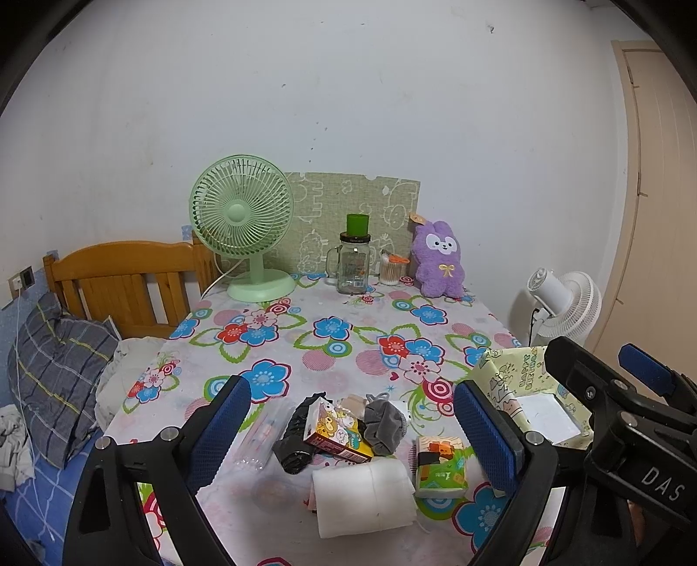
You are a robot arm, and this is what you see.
Give me the range from the camera to the point at (281, 410).
[A] 15 cm
[B] 31 cm
B
Find the distance between the point at (262, 222) and the camera.
[A] 48 cm
[B] 32 cm
[C] 14 cm
[D] 21 cm
A
Is the point at (281, 372) out past 70 cm from the camera?
[A] No
[B] Yes
A
What's the range from the camera to the point at (222, 251)?
[A] 52 cm
[B] 107 cm
A
